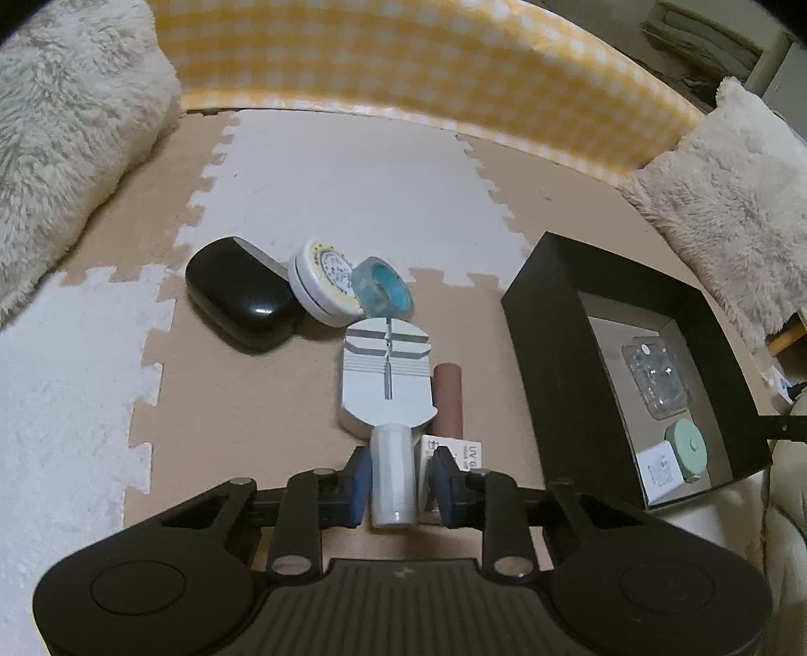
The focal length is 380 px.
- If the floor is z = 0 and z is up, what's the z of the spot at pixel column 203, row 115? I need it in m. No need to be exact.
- 0.00 m
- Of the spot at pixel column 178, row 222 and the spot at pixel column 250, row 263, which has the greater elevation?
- the spot at pixel column 250, row 263
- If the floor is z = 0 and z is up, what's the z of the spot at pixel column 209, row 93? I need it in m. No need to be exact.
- 0.02 m
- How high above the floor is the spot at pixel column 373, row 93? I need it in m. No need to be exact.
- 0.03 m
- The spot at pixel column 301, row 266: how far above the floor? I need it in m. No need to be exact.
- 0.04 m
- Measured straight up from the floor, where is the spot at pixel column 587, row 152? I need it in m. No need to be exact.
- 0.04 m
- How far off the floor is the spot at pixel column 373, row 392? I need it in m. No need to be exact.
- 0.02 m
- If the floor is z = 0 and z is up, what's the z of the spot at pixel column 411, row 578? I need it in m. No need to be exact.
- 0.12 m
